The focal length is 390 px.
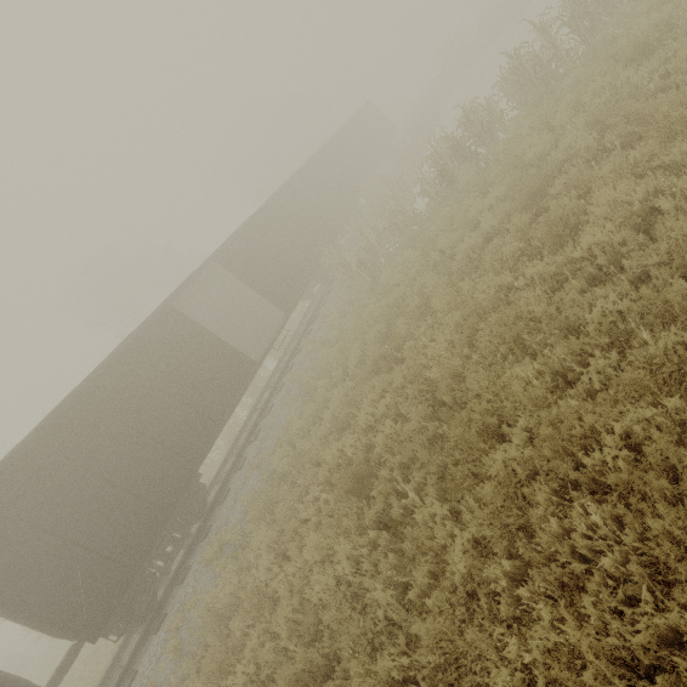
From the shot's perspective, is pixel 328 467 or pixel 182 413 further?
pixel 182 413

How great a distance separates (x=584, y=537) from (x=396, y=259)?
11.1 metres

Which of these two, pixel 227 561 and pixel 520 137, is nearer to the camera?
pixel 227 561

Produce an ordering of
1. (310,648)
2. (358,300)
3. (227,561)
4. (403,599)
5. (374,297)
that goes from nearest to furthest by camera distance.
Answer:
(403,599)
(310,648)
(227,561)
(374,297)
(358,300)

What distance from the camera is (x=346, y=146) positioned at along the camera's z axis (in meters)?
26.2

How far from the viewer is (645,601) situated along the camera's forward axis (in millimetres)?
2622

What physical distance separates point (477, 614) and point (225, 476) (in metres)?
10.0

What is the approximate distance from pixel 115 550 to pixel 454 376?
27.9ft

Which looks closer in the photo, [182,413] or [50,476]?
[50,476]

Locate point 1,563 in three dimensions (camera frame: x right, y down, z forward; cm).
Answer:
(-662, 426, 778)

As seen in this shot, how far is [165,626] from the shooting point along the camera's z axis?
8.81 meters

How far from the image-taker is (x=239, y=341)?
1763 centimetres

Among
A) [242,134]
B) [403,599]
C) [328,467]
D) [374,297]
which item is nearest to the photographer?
[403,599]

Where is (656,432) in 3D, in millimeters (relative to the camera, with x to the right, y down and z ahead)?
(2343, 664, 2848)

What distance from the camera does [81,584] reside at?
8.18 metres

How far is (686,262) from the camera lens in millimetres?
3782

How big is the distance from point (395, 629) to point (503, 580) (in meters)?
1.53

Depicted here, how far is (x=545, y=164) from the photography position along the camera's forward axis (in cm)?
732

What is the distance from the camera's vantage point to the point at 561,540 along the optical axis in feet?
10.9

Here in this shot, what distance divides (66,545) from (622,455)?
10273mm

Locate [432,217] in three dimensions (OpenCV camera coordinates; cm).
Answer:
(289, -408, 1242)

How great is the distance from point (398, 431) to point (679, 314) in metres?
3.87

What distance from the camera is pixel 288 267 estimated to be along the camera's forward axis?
16776 millimetres
